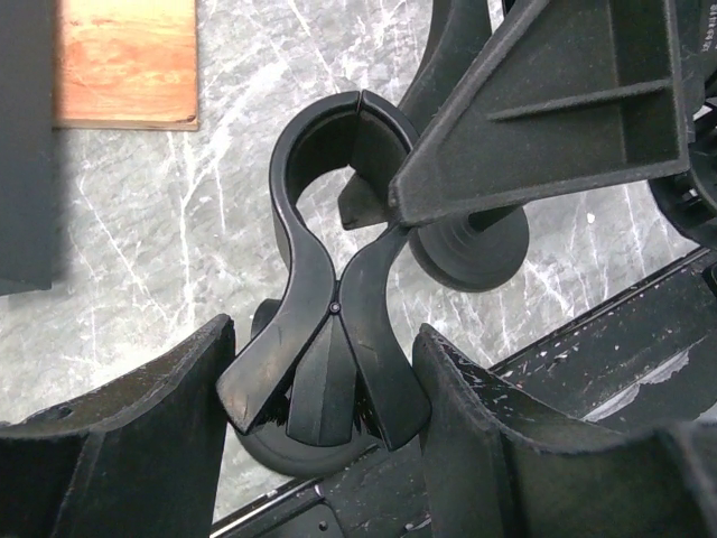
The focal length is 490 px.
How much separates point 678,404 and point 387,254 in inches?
16.50

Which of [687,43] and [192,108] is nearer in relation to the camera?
[687,43]

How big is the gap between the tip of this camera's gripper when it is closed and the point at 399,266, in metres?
0.253

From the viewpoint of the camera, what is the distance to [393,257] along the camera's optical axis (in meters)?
0.127

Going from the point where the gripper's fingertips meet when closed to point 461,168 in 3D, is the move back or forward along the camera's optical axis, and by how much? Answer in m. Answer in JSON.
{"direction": "back", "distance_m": 0.021}

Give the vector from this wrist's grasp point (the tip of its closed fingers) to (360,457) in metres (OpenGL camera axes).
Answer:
(0.010, -0.119, -0.202)

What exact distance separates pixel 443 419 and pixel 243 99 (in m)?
0.366

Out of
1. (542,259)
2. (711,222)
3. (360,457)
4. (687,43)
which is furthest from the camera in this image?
(542,259)

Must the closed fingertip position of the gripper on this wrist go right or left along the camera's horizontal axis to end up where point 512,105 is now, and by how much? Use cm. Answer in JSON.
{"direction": "right", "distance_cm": 5.0}

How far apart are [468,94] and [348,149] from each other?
0.043 metres

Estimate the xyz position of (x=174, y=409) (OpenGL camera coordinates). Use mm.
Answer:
(-33, -25, -86)

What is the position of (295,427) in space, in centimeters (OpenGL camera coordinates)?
(-1.5, -3.7, -11.3)

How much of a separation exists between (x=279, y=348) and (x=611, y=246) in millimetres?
427

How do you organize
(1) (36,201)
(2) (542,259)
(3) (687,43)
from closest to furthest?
(3) (687,43), (1) (36,201), (2) (542,259)

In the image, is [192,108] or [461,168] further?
[192,108]

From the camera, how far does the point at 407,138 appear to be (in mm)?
138

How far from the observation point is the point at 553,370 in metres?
0.406

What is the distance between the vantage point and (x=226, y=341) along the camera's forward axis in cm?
12.5

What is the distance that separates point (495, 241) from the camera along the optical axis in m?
0.412

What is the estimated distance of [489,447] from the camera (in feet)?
0.228

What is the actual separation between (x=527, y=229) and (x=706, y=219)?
0.615ft

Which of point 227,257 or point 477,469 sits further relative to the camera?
point 227,257

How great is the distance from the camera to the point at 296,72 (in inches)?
16.60

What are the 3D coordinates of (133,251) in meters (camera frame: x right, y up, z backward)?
(-0.165, 0.013, -0.350)

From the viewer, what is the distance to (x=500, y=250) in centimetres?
41.2

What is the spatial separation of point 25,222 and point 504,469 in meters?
0.324

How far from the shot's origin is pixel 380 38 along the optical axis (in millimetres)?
452
